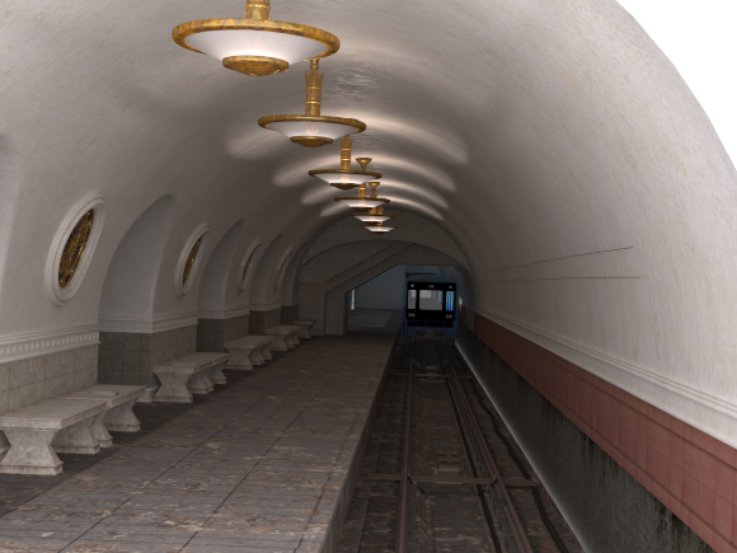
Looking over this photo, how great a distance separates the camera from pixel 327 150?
18575 mm

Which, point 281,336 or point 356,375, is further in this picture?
point 281,336

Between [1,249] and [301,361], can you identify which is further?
[301,361]

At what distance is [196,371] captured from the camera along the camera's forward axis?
1632 cm

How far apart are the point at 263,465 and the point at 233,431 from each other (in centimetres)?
239

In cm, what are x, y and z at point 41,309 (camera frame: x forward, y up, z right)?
(1128, -33, -325)

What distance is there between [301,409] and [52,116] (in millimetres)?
7422

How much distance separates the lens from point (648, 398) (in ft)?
28.5

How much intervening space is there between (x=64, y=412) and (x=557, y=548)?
549 centimetres

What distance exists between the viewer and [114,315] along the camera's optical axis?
52.8ft

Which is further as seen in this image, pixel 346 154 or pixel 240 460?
pixel 346 154

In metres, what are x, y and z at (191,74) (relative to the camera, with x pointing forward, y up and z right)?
(10.63, 1.90, -1.67)

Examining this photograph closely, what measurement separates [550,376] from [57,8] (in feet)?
30.8

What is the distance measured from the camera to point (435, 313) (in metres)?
43.2

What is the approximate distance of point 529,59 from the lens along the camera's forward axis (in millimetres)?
7915

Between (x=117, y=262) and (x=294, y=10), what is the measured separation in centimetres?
774

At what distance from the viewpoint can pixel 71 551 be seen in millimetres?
7445

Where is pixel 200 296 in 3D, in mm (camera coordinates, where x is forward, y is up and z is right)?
(22097, -396, -3289)

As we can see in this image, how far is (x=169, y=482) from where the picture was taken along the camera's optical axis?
9976 mm

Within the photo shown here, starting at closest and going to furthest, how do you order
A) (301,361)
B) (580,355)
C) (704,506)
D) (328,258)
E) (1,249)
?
(704,506)
(1,249)
(580,355)
(301,361)
(328,258)

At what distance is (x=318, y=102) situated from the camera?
1040 centimetres

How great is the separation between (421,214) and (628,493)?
23.2 metres

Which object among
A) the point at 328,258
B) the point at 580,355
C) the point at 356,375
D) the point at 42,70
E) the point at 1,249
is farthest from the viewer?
the point at 328,258
